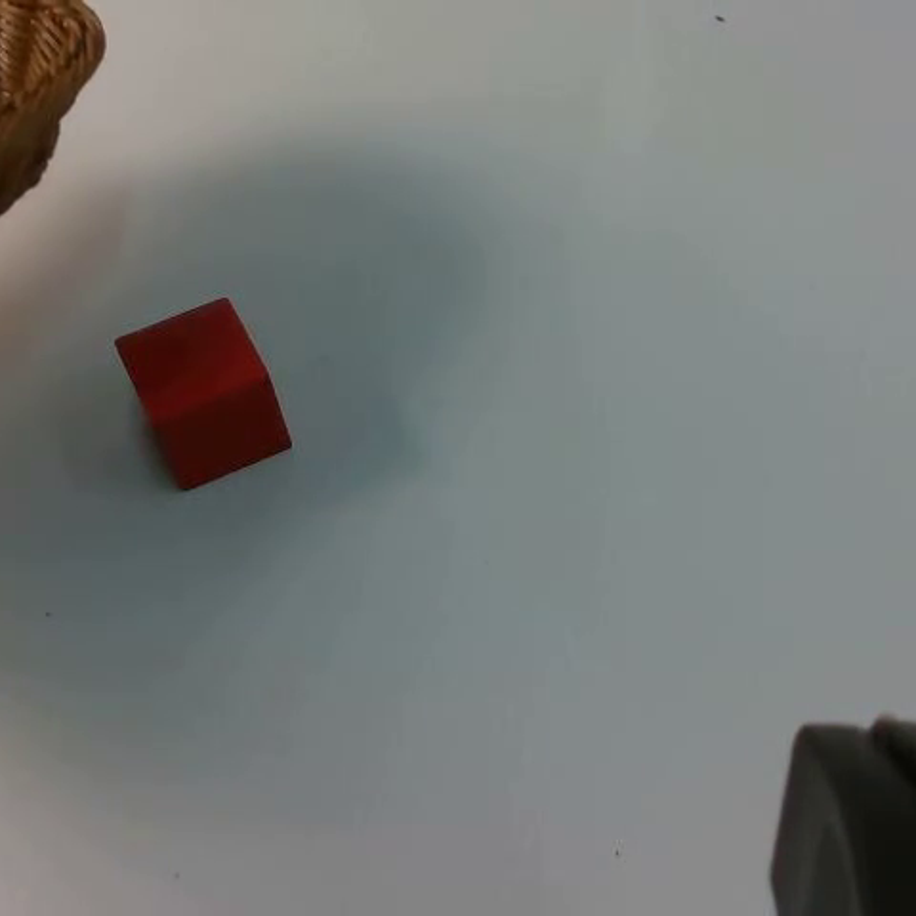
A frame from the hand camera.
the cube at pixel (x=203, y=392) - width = 0.049 m.
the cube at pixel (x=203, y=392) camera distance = 0.447 m.
